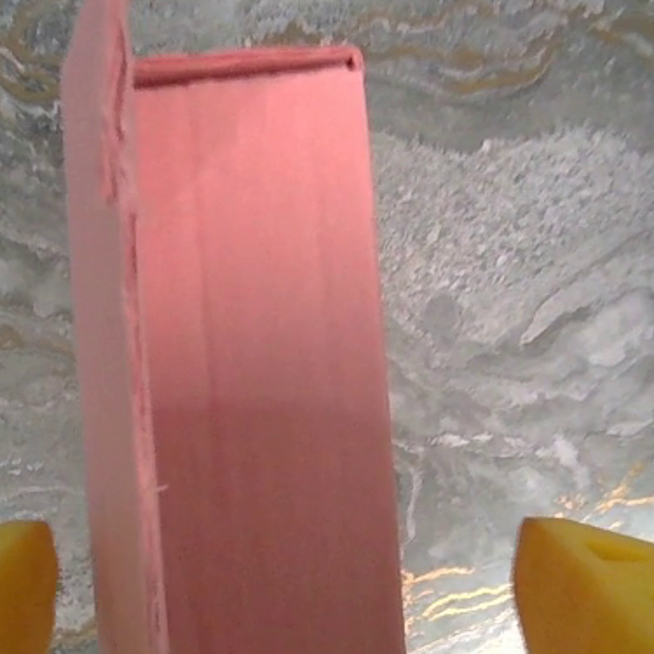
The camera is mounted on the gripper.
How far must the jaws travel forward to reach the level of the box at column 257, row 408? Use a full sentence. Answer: Along the tool axis, the box at column 257, row 408 sits beyond the tool tip by 0.6 centimeters.
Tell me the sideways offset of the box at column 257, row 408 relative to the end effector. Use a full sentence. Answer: Measured left/right from the fingertips, the box at column 257, row 408 sits 0.4 centimeters to the left.
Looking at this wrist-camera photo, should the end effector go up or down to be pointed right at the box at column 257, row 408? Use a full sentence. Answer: In the camera picture, the jaws need to travel toward the box at column 257, row 408 by going up.
